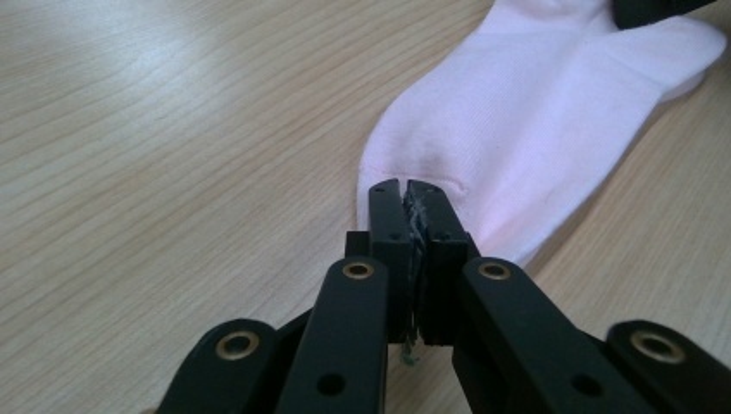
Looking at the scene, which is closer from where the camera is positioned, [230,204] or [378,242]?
[378,242]

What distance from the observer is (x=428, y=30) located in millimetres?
171

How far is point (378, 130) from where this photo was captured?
127mm

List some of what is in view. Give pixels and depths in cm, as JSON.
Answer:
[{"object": "sock", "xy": [535, 112], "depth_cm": 13.4}]

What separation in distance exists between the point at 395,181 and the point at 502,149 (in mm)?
41

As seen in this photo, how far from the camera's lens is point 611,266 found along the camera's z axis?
11.6cm

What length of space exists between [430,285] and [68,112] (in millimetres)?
139

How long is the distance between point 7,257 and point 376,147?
109mm

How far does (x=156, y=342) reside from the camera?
0.095m

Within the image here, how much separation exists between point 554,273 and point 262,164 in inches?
3.90

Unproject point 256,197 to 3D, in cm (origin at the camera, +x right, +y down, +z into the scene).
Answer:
(-3.5, -0.3, 11.9)

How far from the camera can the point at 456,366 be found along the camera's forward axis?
3.08 inches

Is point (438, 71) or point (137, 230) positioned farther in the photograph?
point (438, 71)

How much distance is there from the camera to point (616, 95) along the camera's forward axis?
0.149 metres

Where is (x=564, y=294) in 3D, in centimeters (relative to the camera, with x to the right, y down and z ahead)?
(5.9, 2.6, 11.1)

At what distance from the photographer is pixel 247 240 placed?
0.112 m

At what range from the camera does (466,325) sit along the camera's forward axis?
0.072m
